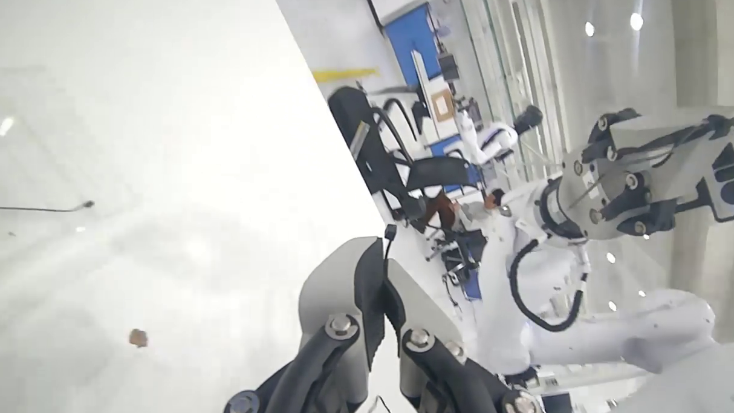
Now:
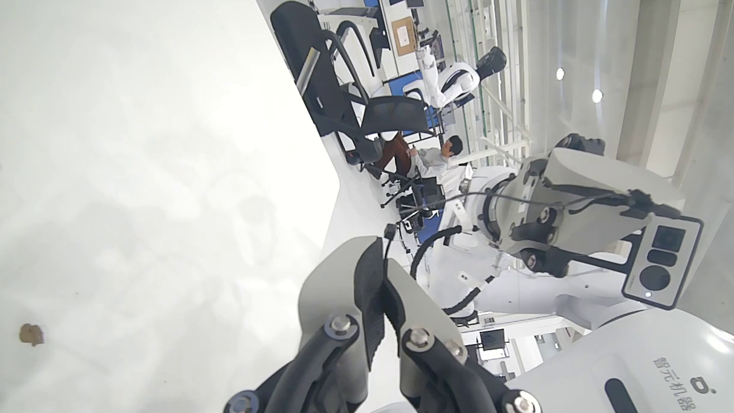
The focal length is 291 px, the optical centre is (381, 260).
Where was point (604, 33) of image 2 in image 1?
[642, 81]
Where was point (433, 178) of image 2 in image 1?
[478, 230]
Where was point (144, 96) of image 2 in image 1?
[237, 161]
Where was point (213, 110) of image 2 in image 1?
[286, 171]
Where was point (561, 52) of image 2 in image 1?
[598, 102]
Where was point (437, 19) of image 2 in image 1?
[472, 88]
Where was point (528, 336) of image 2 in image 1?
[599, 401]
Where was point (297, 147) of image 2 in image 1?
[351, 201]
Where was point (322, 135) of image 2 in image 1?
[372, 192]
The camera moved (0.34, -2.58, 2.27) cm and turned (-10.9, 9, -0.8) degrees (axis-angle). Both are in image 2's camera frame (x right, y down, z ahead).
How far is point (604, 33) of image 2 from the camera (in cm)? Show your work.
Same point in image 1: (642, 81)
Lens distortion: too large to triangulate
Depth by eye ≈ 415.6 cm
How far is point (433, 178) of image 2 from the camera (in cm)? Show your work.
Same point in image 1: (478, 230)
Lens distortion: small
Without the rotation = (478, 230) rotated by (10.9, -9, 0.8) degrees = (433, 176)
Disparity in y = 176 - 178 = -2 px, too small to triangulate
Depth by eye ≈ 350.4 cm
